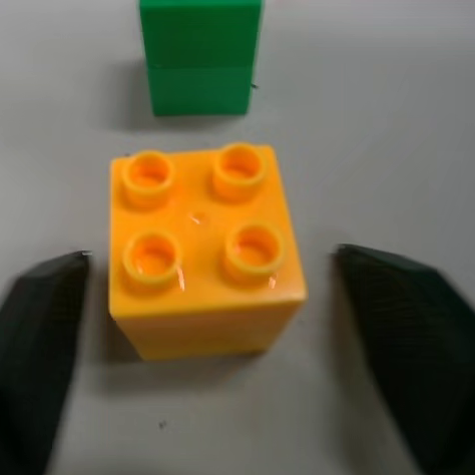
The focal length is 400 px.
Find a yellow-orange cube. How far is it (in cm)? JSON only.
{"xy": [202, 250], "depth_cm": 7.5}
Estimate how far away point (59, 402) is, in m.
0.077
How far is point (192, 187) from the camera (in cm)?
8.2
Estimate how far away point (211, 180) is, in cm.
8.2
